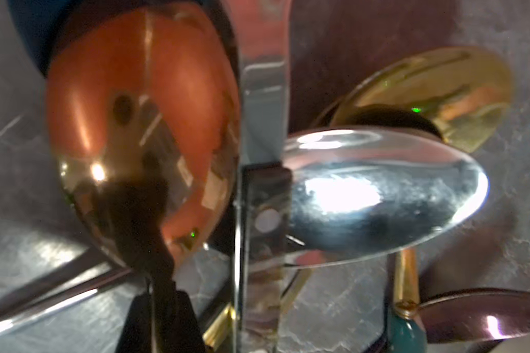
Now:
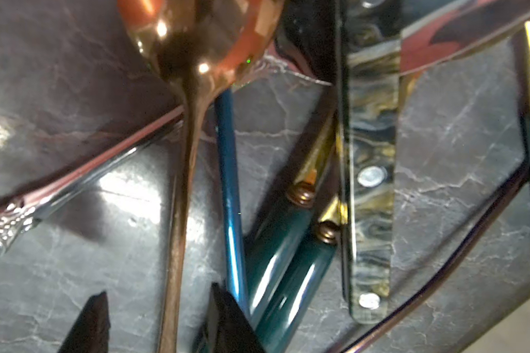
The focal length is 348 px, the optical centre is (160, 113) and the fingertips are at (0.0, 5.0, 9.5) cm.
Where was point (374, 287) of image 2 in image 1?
out of view
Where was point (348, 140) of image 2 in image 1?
[240, 328]
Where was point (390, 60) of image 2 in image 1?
[276, 270]
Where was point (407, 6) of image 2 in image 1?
[291, 234]
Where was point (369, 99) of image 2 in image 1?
[259, 298]
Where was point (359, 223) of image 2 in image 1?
out of view
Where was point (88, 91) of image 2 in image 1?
[17, 241]
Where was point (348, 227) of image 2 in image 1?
out of view
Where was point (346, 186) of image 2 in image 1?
out of view
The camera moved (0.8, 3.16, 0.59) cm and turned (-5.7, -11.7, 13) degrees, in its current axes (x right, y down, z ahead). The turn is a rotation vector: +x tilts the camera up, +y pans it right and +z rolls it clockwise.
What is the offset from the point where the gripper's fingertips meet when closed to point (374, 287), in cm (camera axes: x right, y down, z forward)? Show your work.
In image 1: out of view, so can't triangulate
Depth ≈ 11.0 cm
Right of the camera ≈ 6.8 cm
Down from the camera ≈ 5.2 cm
From the fingertips = (right, down, depth) − fingertips = (6.8, 5.2, 11.0) − (0.0, 5.0, 9.5) = (6.8, 0.2, 1.5) cm
Would closing now pinch that exact spot? no
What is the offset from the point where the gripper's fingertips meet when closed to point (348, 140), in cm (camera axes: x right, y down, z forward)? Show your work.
In image 1: (240, 328)
Lens distortion: small, but non-square pixels can throw off triangulation
Depth ≈ 9.0 cm
Right of the camera = (x − centre x) × depth / focal length = (348 − 160) × 9.0 / 348 = 4.9 cm
Down from the camera = (y − centre y) × depth / focal length = (140 − 113) × 9.0 / 348 = 0.7 cm
From the fingertips = (right, down, depth) − fingertips = (4.9, 0.7, 9.0) − (0.0, 5.0, 9.5) = (4.9, -4.3, -0.5) cm
Would closing now pinch that exact spot? no
